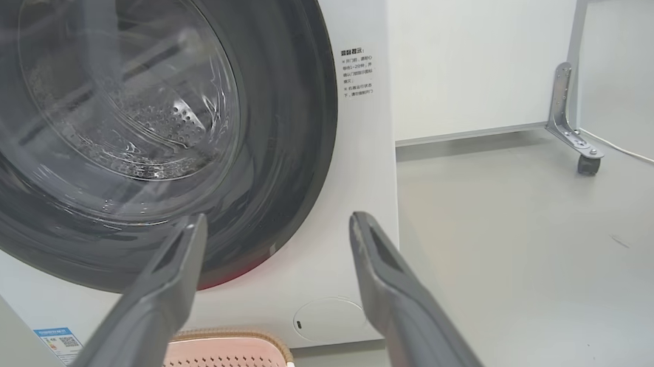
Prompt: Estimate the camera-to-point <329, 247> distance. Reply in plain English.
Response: The depth of point <329, 247> is 486 millimeters.

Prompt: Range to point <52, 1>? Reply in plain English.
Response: Looking through the camera, point <52, 1> is about 350 millimeters away.

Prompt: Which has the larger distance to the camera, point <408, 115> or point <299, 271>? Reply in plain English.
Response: As for point <408, 115> and point <299, 271>, the farther away is point <408, 115>.

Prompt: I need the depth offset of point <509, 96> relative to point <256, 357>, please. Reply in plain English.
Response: Depth-wise, point <509, 96> exceeds point <256, 357> by 591 millimeters.

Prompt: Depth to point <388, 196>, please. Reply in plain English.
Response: Along the camera's viewing axis, point <388, 196> is 460 millimeters out.

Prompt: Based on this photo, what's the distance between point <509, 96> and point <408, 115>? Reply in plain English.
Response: Point <509, 96> and point <408, 115> sit about 276 millimeters from each other.

